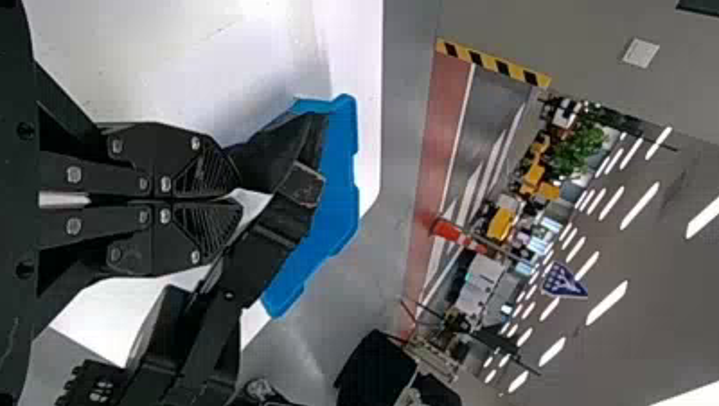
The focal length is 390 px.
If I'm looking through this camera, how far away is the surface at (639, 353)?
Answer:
160.3 in
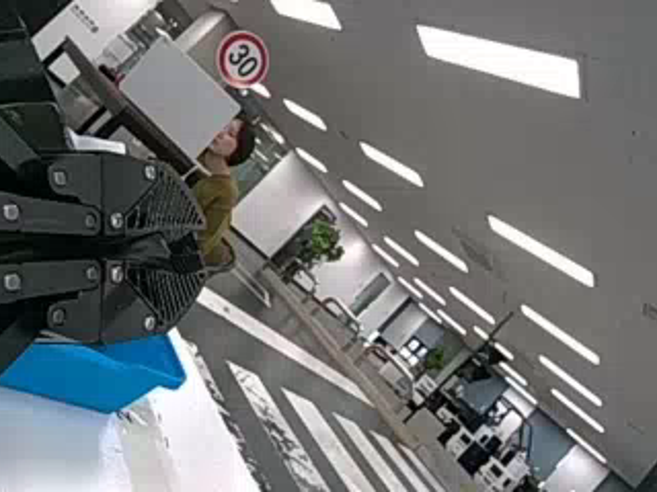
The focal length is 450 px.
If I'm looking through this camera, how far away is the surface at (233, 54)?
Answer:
143.8 in
